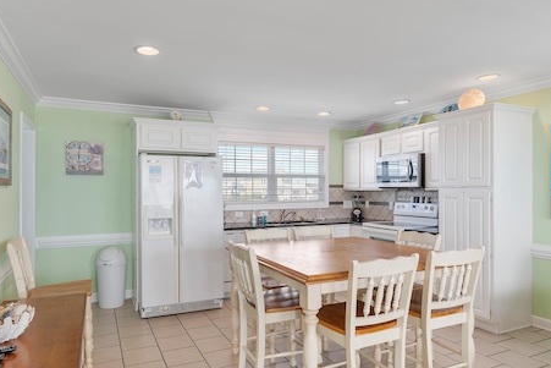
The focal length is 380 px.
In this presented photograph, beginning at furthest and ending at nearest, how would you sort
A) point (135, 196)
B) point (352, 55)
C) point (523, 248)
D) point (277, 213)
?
point (277, 213) > point (135, 196) > point (523, 248) > point (352, 55)

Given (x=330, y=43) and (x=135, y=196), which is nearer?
(x=330, y=43)

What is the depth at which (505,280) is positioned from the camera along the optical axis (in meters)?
3.66

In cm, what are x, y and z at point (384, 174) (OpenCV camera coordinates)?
(145, -13, 515)

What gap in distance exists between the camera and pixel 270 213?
5.58m

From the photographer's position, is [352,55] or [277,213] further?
[277,213]

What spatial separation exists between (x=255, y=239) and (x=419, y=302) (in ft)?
5.15

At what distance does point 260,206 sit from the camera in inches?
216

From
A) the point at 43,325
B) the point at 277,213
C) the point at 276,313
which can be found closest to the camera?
the point at 43,325

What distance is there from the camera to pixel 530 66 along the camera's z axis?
3.37 meters

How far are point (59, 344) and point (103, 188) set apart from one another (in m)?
3.14

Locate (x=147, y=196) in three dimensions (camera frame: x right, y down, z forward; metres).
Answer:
(-1.39, 0.14, 4.09)

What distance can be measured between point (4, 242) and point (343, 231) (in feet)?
13.5

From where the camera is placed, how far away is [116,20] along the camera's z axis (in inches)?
94.3

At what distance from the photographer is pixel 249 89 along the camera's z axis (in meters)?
4.02

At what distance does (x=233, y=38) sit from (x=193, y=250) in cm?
247

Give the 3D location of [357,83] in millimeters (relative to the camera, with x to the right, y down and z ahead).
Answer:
(809, -991, 3853)

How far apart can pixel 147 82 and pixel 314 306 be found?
273 centimetres

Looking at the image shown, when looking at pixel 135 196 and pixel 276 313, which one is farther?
pixel 135 196

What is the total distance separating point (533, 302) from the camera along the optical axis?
150 inches

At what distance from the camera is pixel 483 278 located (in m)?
3.68

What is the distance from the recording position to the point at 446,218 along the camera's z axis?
403cm

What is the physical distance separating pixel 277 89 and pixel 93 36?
6.24 feet
